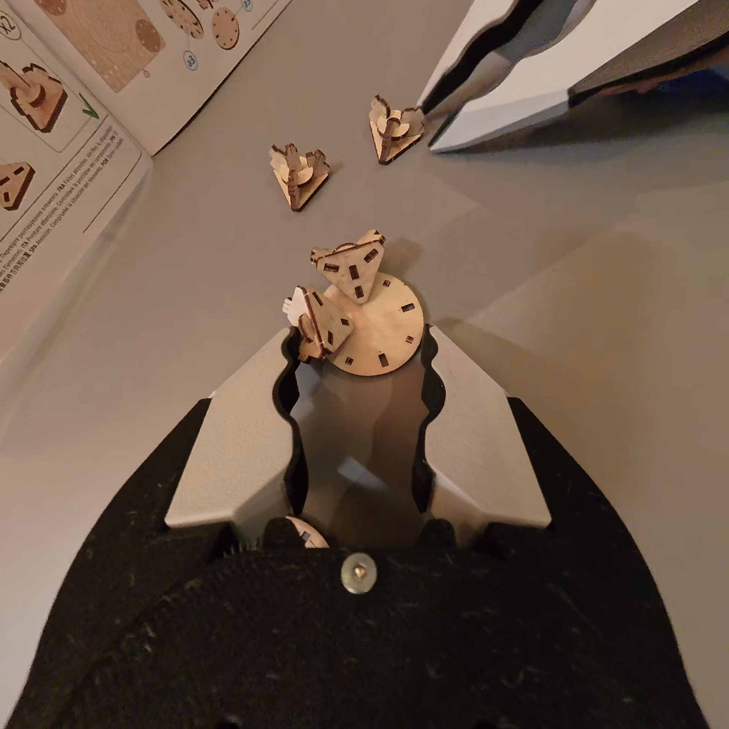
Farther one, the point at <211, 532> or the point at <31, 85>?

point at <31, 85>

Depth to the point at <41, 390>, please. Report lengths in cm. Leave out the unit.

14.7

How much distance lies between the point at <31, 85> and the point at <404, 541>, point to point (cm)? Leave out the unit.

24.6

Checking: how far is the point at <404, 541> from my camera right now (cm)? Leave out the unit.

13.3

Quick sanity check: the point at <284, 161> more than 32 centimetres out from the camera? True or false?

False.

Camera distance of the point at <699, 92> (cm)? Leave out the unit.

17.8

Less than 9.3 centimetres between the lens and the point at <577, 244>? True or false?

False.

